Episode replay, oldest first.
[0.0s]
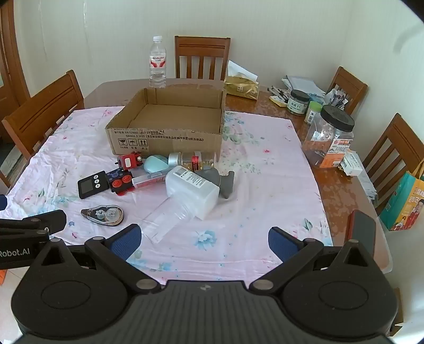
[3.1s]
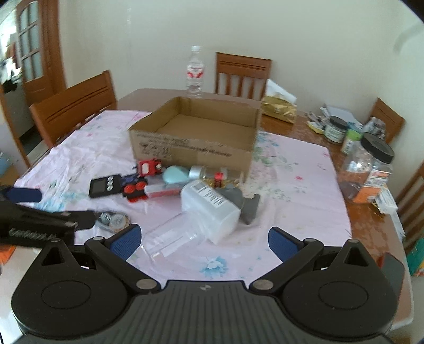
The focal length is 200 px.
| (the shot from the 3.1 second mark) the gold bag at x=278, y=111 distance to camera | 0.619 m |
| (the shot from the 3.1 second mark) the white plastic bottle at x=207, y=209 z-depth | 0.260 m |
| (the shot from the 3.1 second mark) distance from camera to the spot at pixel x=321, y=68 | 1.057 m |
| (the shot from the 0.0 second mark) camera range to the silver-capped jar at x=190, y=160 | 0.387 m |
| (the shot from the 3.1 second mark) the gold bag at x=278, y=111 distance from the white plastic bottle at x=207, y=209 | 0.519 m |
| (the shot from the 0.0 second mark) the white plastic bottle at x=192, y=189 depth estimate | 0.303 m |
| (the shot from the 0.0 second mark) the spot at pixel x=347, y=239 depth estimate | 0.306 m |
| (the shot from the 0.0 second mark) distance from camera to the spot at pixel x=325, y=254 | 0.077 m |
